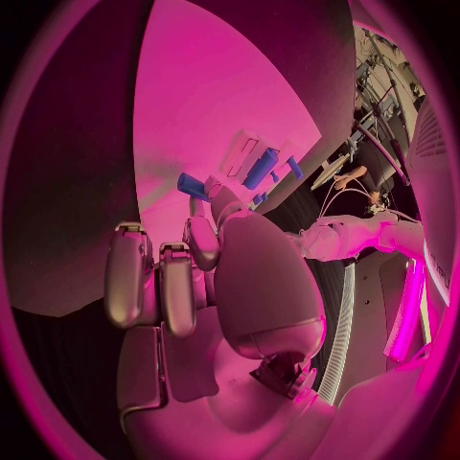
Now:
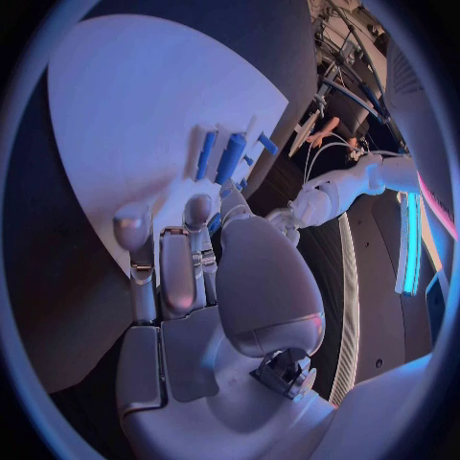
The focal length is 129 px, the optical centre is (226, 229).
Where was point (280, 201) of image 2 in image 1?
[293, 227]
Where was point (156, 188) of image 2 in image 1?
[195, 168]
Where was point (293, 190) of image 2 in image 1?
[308, 221]
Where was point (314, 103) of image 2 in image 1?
[346, 146]
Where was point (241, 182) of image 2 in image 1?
[263, 195]
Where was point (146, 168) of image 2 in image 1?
[193, 147]
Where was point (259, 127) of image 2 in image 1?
[291, 151]
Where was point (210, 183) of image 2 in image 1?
[238, 183]
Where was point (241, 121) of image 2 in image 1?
[278, 139]
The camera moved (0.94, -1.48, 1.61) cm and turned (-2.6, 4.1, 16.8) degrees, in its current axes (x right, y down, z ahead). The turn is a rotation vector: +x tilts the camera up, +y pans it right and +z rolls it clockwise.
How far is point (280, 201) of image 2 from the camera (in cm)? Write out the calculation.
In image 1: (293, 227)
Lens distortion: too large to triangulate
Estimated depth ≈ 139.7 cm
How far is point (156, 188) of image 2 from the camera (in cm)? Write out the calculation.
In image 1: (195, 168)
Lens distortion: too large to triangulate
Estimated depth ≈ 11.6 cm
